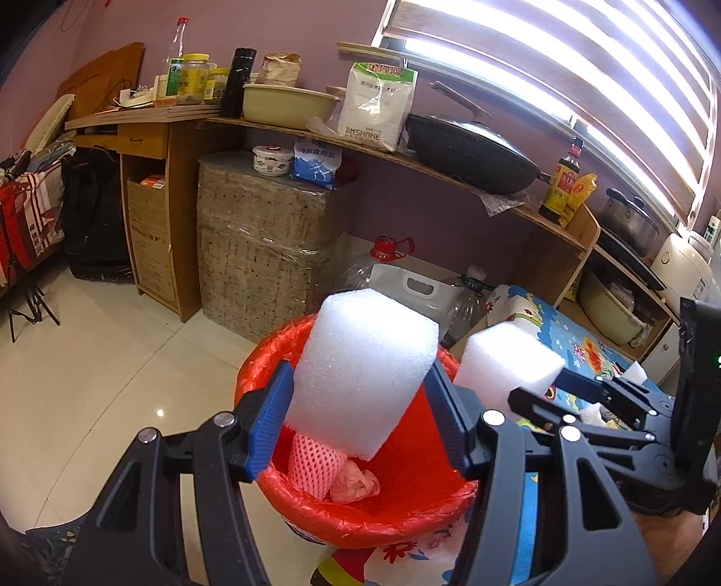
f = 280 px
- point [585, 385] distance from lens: 0.16 m.
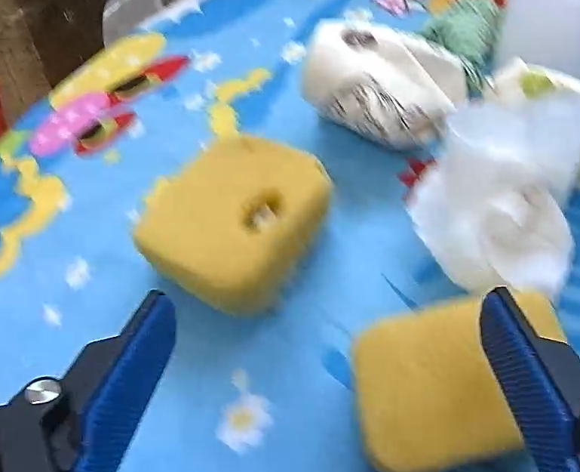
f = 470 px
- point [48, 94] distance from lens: 0.74 m.
